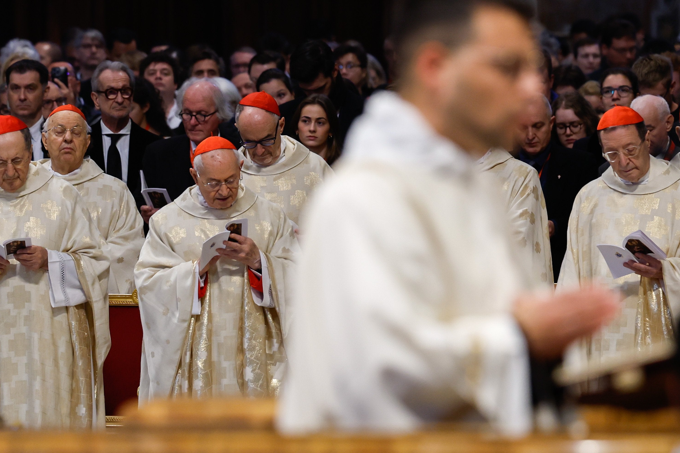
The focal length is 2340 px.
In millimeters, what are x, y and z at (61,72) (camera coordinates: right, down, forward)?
(-2402, -1327, 20145)

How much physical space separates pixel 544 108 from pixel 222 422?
1188 centimetres

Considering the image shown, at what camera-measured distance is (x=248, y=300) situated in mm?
13981

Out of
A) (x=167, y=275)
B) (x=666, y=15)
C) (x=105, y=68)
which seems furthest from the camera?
(x=666, y=15)

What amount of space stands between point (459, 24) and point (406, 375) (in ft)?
2.08

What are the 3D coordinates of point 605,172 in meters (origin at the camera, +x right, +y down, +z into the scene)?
(1.66, -0.34, 14.57)

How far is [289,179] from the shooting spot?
16.0 m

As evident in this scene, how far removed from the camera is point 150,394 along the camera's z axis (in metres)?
14.2

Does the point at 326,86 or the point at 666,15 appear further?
the point at 666,15

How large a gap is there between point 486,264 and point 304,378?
38cm

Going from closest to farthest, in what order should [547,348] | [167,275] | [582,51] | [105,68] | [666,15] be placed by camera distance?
[547,348]
[167,275]
[105,68]
[582,51]
[666,15]

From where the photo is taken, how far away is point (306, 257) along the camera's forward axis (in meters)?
4.07

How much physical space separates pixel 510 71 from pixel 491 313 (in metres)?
0.43

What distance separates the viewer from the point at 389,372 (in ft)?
12.2

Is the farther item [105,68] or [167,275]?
[105,68]

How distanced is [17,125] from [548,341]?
10.6 meters

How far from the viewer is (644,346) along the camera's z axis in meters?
13.5

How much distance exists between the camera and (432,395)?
12.5ft

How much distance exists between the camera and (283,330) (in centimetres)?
1418

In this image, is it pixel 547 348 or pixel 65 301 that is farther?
pixel 65 301

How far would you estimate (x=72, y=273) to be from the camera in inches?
552

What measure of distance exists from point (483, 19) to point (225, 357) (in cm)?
1013

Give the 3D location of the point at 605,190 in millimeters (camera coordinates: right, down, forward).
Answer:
(1624, -219, 14266)
